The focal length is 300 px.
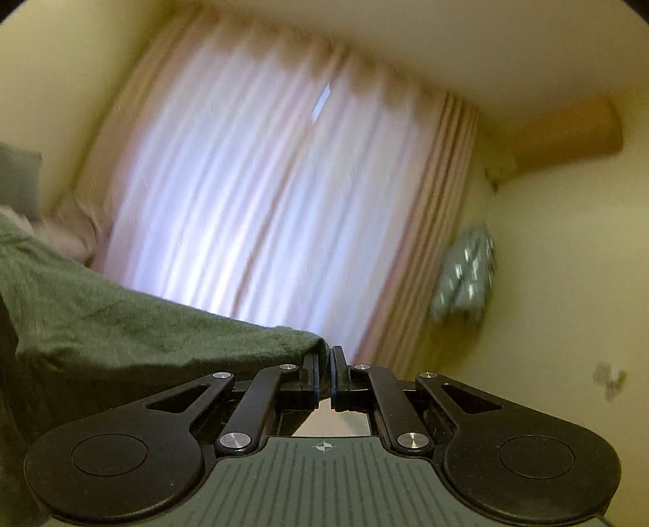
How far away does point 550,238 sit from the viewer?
4.554 ft

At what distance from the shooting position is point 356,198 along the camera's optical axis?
174.3 centimetres

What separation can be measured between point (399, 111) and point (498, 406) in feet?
6.879

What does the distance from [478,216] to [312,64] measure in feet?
5.055

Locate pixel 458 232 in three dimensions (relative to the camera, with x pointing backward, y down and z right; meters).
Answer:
(-1.866, -0.321, 0.883)

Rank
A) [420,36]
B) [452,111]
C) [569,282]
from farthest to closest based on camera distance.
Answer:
1. [452,111]
2. [420,36]
3. [569,282]

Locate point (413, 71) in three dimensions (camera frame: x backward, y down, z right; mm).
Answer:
(-1723, -1498, 628)

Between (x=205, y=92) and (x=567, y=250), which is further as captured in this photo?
(x=205, y=92)

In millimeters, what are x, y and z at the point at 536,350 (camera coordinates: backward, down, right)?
(-1304, 370, 1125)

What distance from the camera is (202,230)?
158.5 cm

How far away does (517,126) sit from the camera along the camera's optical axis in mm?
1750

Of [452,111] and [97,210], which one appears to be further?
[452,111]

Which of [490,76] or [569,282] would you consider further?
[490,76]

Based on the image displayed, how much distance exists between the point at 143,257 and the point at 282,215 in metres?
0.855

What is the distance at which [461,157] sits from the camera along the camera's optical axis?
5.937ft

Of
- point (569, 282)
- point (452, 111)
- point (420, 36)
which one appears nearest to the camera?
point (569, 282)

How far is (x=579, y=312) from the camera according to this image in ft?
3.581

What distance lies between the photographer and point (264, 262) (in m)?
1.678

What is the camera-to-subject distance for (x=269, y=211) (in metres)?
1.655

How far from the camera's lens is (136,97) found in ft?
4.584

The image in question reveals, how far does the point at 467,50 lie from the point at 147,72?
6.774 feet

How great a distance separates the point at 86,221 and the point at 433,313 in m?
2.203

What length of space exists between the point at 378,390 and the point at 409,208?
1840 millimetres
